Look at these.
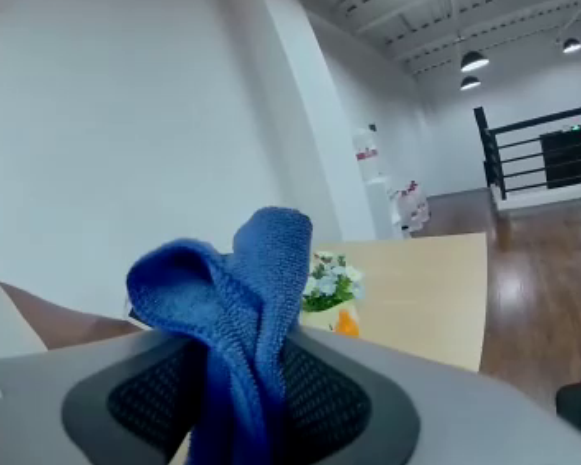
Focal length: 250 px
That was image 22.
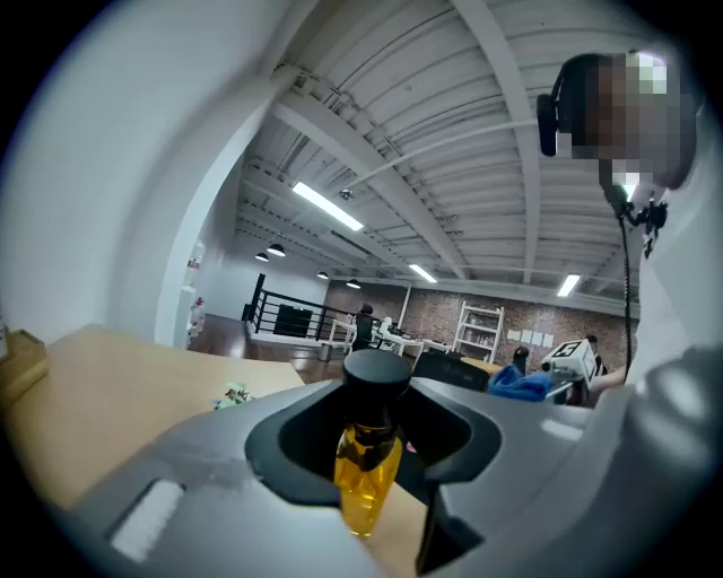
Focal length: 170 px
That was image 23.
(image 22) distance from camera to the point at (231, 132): 1.24 meters.
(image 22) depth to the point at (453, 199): 4.08 meters.
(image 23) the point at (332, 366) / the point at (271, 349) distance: 1.15 meters.
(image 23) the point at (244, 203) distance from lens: 3.77 meters.
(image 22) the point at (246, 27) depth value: 1.32 meters.
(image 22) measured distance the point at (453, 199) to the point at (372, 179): 2.91 meters.
